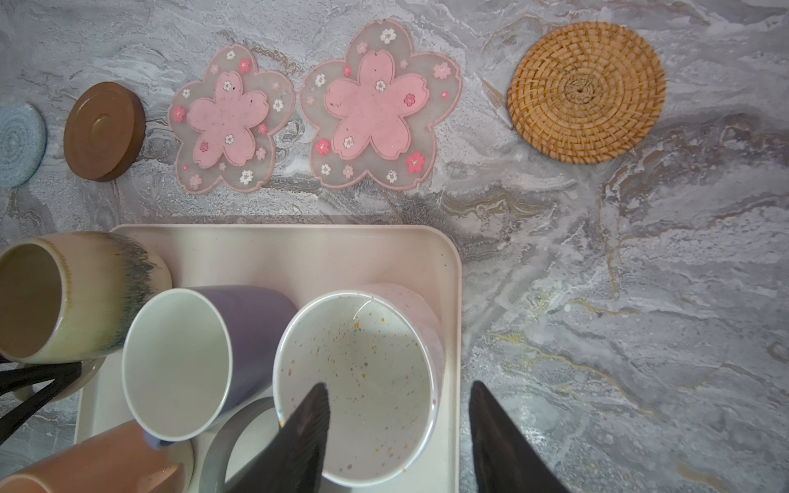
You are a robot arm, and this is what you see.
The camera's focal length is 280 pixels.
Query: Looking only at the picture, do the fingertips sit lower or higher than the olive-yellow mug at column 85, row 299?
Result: lower
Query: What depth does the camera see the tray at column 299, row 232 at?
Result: 25.6 cm
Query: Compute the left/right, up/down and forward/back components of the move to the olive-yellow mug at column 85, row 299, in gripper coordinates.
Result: left by 22.6 cm; down by 4.0 cm; forward by 10.4 cm
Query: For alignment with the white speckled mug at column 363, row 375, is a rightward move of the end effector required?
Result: no
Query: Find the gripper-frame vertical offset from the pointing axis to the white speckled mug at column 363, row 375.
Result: down by 10.4 cm
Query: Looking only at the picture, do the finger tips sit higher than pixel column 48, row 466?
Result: yes
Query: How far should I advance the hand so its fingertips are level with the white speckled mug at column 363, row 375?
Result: 9.3 cm
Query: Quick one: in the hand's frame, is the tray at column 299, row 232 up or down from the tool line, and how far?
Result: down by 2.2 cm
